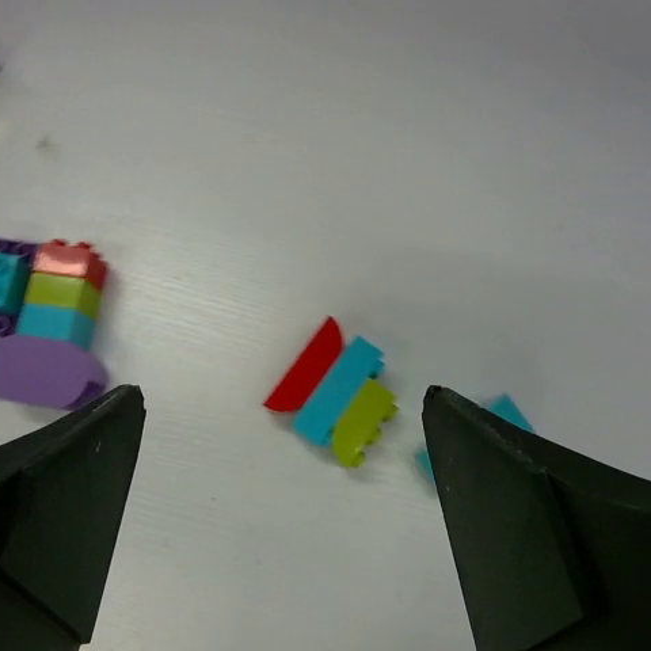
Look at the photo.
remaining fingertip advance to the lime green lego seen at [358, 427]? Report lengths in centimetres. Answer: 6.4 centimetres
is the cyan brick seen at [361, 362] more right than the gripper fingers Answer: yep
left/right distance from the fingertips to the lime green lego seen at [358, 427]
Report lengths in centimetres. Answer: right by 4.2 centimetres
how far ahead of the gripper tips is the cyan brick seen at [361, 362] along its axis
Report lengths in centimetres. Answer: 9.5 centimetres
